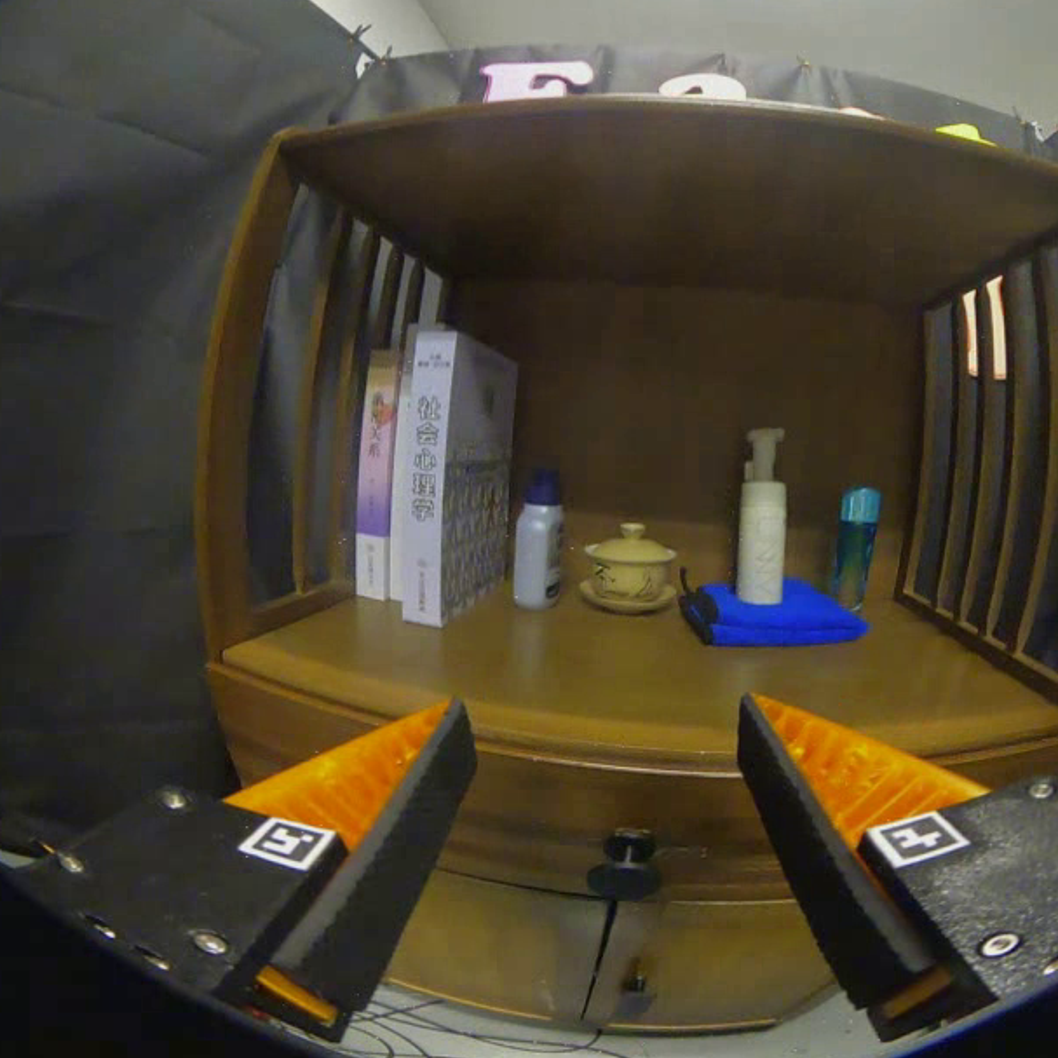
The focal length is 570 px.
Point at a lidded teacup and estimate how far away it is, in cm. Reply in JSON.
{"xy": [631, 570], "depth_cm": 46.3}
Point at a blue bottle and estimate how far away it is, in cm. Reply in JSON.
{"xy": [854, 546], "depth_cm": 47.0}
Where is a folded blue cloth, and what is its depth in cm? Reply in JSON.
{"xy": [776, 616], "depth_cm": 42.3}
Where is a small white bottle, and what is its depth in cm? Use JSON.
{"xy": [537, 539], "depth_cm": 45.8}
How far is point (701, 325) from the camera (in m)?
0.576
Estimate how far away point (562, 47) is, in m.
1.087
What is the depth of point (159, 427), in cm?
69.3
